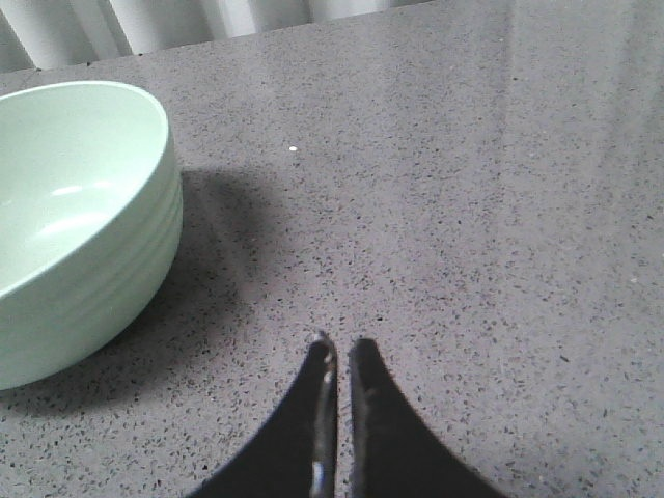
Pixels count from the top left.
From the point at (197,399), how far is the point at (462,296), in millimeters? 147 millimeters
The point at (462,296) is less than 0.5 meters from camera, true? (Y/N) Y
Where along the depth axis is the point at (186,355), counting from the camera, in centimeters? 27.6 centimeters
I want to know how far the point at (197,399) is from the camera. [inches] 10.0 inches
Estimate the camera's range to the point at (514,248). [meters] 0.293 meters
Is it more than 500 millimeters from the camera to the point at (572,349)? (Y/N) N
